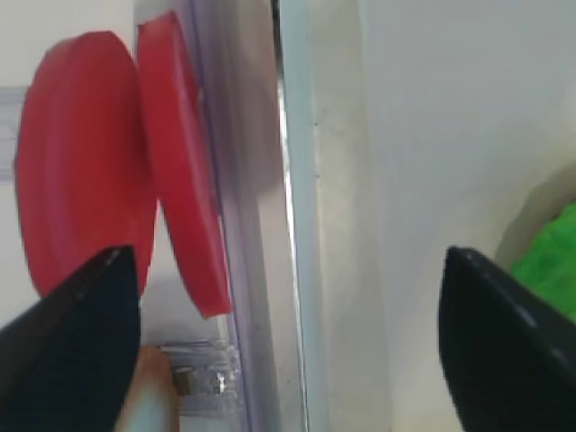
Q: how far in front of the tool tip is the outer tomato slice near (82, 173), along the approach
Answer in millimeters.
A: About 23 mm
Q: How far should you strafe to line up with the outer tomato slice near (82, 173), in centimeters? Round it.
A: 5 cm to the left
